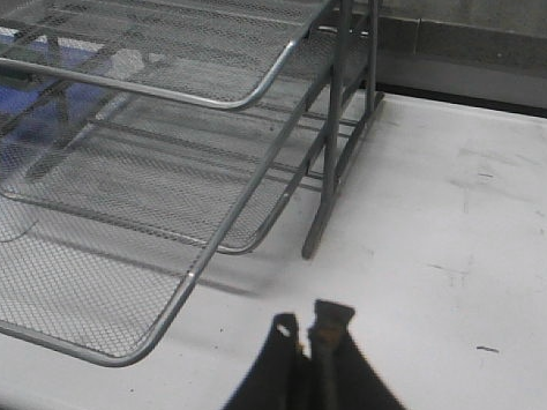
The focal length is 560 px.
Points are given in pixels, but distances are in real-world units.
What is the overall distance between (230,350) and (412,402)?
0.13m

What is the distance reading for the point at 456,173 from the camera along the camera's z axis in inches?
20.96

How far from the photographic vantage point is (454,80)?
60.8cm

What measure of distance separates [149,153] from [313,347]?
0.48 meters

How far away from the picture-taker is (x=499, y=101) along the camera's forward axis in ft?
1.98

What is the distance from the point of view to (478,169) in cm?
53.5

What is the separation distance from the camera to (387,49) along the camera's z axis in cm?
61.2

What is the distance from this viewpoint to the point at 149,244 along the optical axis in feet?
1.57

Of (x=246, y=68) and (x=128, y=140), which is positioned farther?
(x=128, y=140)

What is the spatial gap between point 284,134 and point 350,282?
0.432 feet

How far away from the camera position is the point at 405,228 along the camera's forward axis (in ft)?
1.57

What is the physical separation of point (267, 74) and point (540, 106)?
0.38 metres

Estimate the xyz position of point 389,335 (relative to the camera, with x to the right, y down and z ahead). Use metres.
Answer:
(0.082, 0.092, 0.397)

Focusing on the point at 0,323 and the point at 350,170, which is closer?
the point at 0,323

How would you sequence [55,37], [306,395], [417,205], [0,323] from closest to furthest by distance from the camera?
[306,395]
[0,323]
[55,37]
[417,205]

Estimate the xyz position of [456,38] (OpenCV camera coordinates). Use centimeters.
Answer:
(18.9, -17.2, 57.6)

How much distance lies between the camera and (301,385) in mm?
90

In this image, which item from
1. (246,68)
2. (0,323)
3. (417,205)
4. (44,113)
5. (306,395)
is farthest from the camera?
(44,113)

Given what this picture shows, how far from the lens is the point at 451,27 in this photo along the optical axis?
0.57 m

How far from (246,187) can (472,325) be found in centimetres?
19.3

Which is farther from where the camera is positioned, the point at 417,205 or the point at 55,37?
the point at 417,205

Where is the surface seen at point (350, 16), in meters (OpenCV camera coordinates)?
(0.056, -0.137, 0.410)

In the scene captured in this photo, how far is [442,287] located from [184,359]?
0.20 metres
